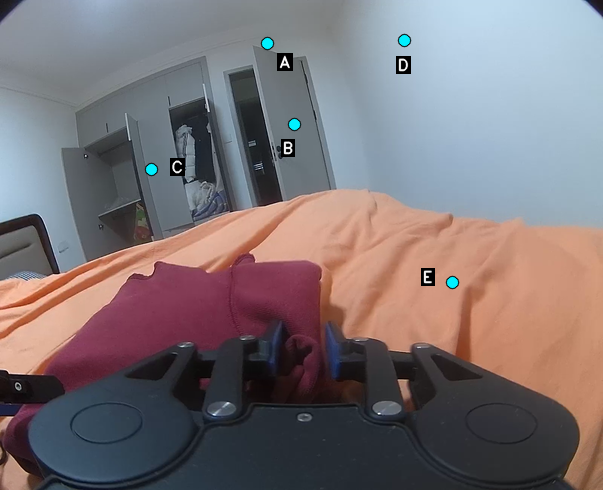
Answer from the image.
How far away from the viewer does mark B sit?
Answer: 248cm
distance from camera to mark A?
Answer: 246cm
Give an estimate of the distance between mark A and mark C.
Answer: 196cm
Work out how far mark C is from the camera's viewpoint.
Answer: 264cm
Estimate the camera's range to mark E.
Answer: 21cm
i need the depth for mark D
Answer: 143cm
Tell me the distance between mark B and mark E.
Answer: 264cm
